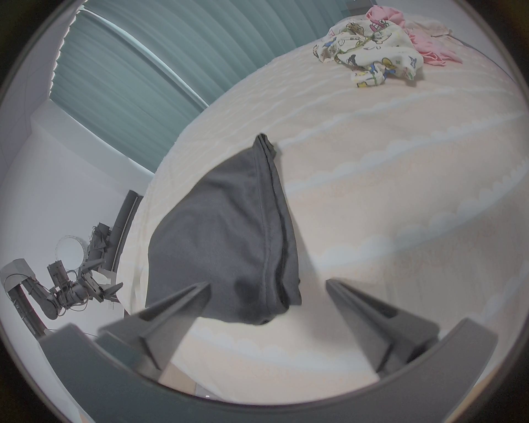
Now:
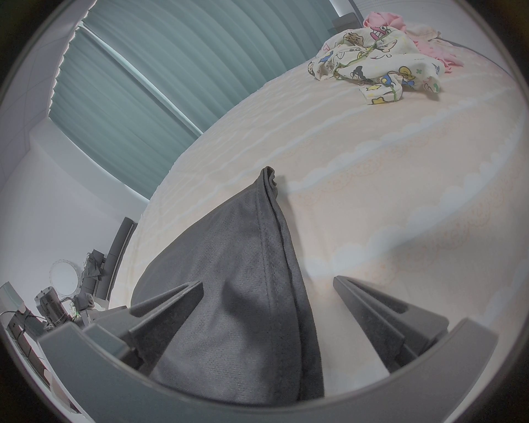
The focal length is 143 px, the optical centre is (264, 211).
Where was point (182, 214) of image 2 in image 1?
[196, 172]
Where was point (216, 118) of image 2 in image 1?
[223, 91]
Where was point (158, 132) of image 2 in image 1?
[163, 104]
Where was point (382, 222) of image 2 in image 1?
[342, 160]
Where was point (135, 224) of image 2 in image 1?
[139, 196]
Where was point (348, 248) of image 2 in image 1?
[319, 174]
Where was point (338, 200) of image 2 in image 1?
[316, 148]
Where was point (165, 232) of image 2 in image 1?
[179, 190]
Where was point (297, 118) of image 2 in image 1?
[298, 95]
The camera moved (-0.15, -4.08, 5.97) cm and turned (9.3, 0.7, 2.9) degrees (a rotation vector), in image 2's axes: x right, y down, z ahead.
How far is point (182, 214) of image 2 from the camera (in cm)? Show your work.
Match in image 1: (196, 172)
Lens distortion: too large to triangulate
Estimated depth ≈ 28.3 cm
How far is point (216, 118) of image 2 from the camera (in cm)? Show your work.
Match in image 1: (223, 91)
Lens distortion: too large to triangulate
Estimated depth ≈ 126.3 cm
